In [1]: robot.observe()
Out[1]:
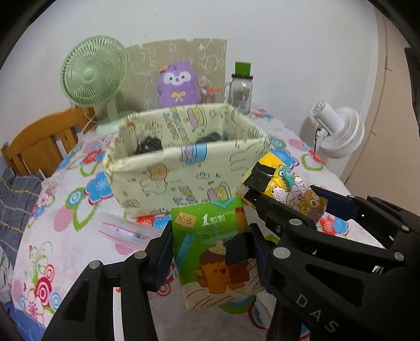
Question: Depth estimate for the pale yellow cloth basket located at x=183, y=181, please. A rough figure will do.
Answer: The camera is 181 millimeters from the pale yellow cloth basket located at x=183, y=181.

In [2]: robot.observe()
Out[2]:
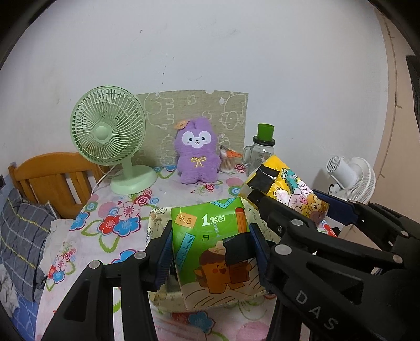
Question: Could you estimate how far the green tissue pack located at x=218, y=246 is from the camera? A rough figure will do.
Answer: 93 millimeters or so.

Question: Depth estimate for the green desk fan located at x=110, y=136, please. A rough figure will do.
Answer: 317 millimeters, roughly.

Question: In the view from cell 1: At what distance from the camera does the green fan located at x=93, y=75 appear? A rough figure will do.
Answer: Maybe 259 millimeters.

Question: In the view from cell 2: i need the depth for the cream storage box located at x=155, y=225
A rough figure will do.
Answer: The camera is 244 millimeters from the cream storage box located at x=155, y=225.

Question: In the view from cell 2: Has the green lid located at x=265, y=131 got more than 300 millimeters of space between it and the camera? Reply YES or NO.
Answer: YES

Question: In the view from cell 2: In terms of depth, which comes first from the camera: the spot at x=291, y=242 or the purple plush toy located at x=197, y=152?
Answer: The spot at x=291, y=242 is closest.

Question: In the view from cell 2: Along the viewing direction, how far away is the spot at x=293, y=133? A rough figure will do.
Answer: Looks like 611 millimeters.

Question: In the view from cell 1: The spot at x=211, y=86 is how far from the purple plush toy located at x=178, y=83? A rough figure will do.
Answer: The distance is about 173 millimeters.

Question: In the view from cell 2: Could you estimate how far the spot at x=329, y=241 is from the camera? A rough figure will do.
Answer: Looks like 55 millimeters.

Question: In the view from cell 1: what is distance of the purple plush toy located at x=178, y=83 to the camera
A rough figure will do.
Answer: I'd estimate 439 millimeters.

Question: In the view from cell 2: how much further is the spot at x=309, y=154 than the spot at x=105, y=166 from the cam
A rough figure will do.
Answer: by 117 millimeters

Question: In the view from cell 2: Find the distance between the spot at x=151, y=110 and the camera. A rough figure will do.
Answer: The camera is 504 millimeters from the spot at x=151, y=110.

